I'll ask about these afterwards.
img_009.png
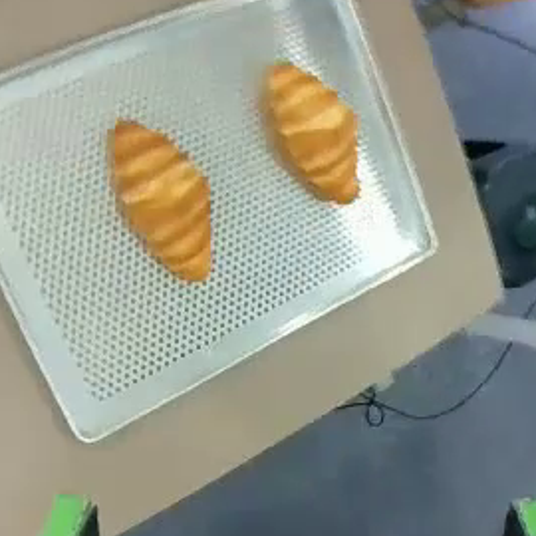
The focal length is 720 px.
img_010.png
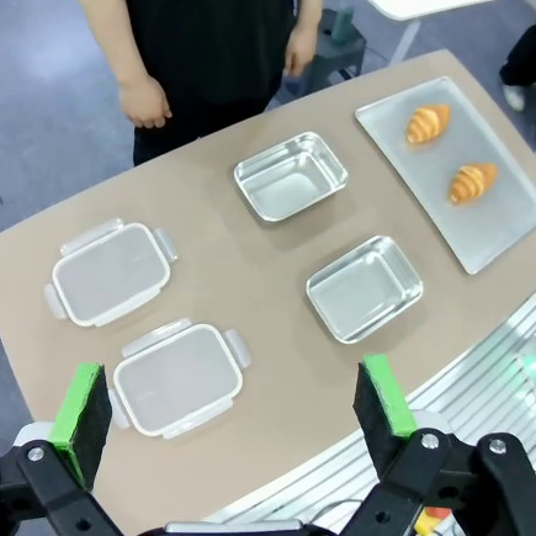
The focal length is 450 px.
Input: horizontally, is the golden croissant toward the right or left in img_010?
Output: Right.
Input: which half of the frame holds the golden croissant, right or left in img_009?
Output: Left.
